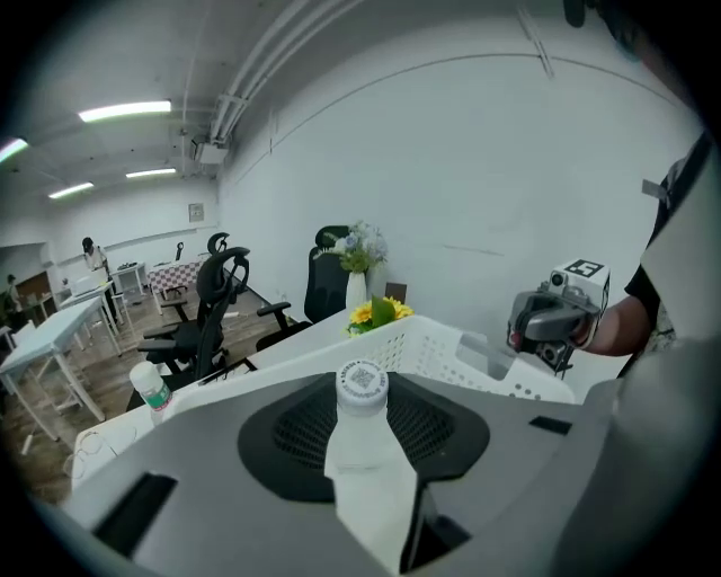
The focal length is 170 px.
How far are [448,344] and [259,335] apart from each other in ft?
6.728

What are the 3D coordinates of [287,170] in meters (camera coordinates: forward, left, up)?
(1.466, 0.743, 1.225)

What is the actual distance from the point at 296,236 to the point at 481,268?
1557 millimetres

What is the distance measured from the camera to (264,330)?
186.6 centimetres

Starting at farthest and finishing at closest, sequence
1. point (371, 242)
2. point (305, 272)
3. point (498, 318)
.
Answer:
point (305, 272) > point (498, 318) > point (371, 242)

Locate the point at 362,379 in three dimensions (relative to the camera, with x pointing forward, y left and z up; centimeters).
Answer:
(9.4, -0.1, -5.3)

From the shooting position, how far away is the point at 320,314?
1.211 m

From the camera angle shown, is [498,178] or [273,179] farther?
[273,179]

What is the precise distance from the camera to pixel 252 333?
179.6cm

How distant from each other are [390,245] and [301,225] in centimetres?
96.2

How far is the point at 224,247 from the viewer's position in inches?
41.92

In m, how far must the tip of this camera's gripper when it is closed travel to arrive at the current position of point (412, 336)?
0.190

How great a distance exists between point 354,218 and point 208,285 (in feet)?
3.128

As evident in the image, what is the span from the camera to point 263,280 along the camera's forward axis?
8.161ft

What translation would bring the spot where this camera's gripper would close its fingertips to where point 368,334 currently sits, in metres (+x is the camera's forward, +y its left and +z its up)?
(0.120, -0.004, -0.008)

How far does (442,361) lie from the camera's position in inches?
9.68

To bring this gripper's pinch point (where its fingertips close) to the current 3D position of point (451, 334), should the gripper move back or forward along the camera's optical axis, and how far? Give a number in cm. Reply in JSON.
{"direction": "forward", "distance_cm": 12.3}

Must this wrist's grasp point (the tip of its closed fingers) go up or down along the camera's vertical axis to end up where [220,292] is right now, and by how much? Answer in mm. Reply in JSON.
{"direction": "up", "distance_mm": 45}

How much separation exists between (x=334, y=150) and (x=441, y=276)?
3.863 ft

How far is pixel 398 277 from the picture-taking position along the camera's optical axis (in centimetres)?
101.1

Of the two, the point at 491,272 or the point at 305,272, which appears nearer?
the point at 491,272

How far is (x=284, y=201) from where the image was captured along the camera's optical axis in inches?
63.34

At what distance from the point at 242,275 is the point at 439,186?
4.075 metres

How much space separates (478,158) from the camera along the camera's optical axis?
1.878 feet

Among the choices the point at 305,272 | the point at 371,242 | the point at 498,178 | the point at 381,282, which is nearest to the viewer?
the point at 371,242

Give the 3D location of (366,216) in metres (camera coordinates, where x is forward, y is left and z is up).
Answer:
(1.044, -0.043, 0.468)

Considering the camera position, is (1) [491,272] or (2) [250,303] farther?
(2) [250,303]
